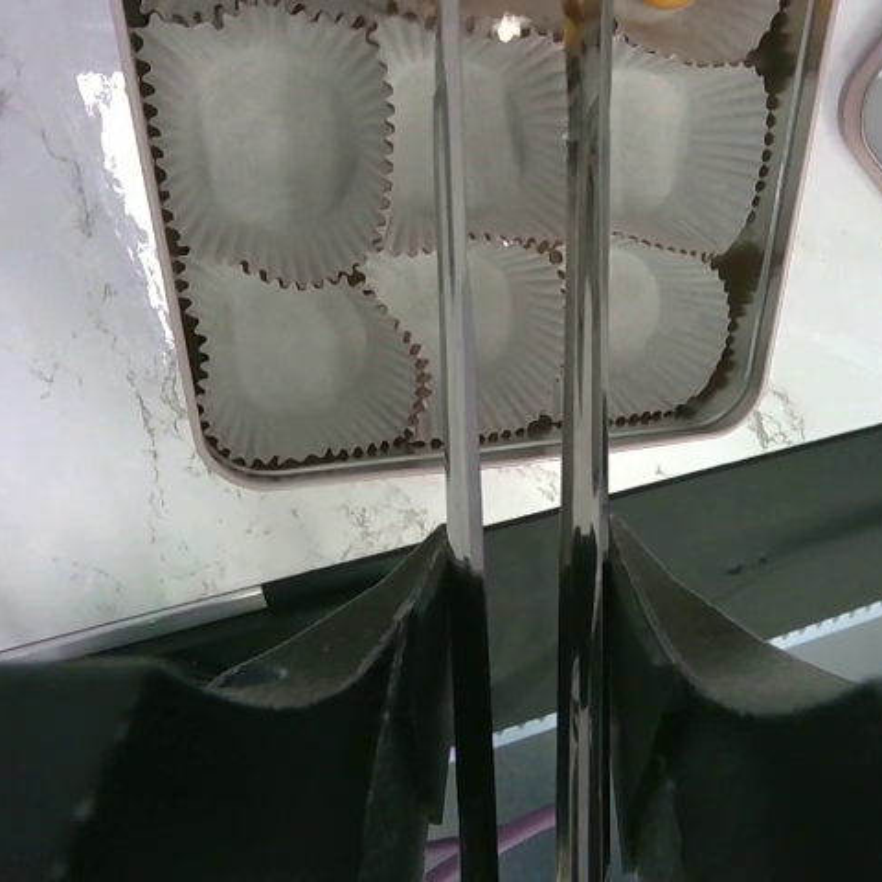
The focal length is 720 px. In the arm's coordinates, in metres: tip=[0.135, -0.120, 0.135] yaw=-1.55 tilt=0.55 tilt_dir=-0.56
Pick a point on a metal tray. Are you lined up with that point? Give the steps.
Metal tray: at (789, 56)
Spot straight below the gripper: (437, 388)
Error right in the picture ~ 0.113 m
Error up in the picture ~ 0.096 m
Picture right, in the arm's axes = (cos(yaw), sin(yaw)) = (cos(-1.55), sin(-1.55)) = (0.021, -1.000)
Picture up, in the arm's axes = (-sin(yaw), cos(yaw)) = (1.000, 0.021)
Move = error right * picture right + error up * picture up = 0.113 * (0.021, -1.000) + 0.096 * (1.000, 0.021) = (0.098, -0.111) m
New position = tip + move = (0.135, -0.120) + (0.098, -0.111) = (0.233, -0.231) m
Distance to move = sqrt(0.098**2 + (-0.111)**2) = 0.148 m
Lined up (within 0.02 m)? 0.148 >= 0.02, so no
